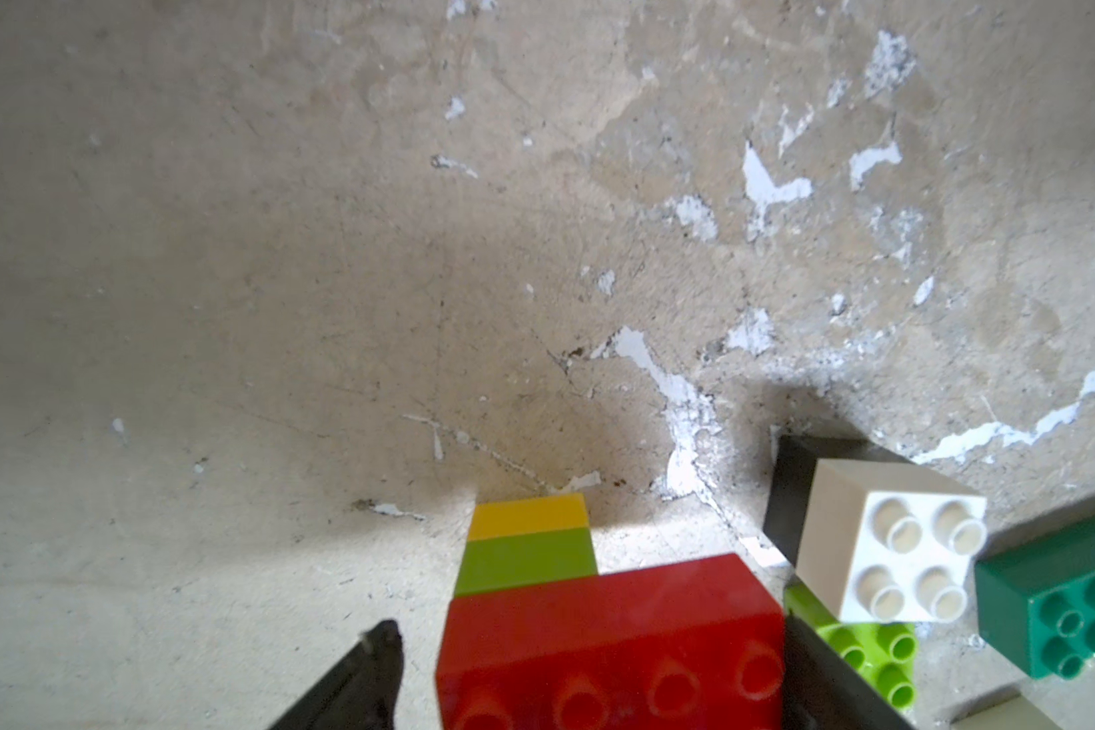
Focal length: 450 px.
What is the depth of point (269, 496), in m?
0.123
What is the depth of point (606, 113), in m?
0.113
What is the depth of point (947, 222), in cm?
13.0
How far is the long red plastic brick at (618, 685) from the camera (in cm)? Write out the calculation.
Real span ≈ 5.9 cm
Edge pixels: (441, 713), (782, 660)
Span in the image = sqrt((782 - 441)^2 + (713 - 660)^2) = 345 px
Depth = focal length * real span / span in the image = 450 * 5.9 / 345 = 7.7 cm
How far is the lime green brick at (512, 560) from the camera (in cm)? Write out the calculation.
Real span ≈ 3.0 cm
Edge pixels: (460, 568), (593, 549)
Span in the image = sqrt((593 - 460)^2 + (568 - 549)^2) = 134 px
Depth = focal length * real span / span in the image = 450 * 3.0 / 134 = 10.1 cm
